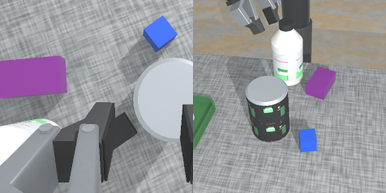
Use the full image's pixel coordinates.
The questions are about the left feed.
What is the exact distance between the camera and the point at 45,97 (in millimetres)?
342

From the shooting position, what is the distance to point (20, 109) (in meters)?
0.346

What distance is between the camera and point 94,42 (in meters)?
0.335

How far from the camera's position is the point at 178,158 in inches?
12.55

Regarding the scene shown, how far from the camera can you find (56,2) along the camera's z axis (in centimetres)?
34.2
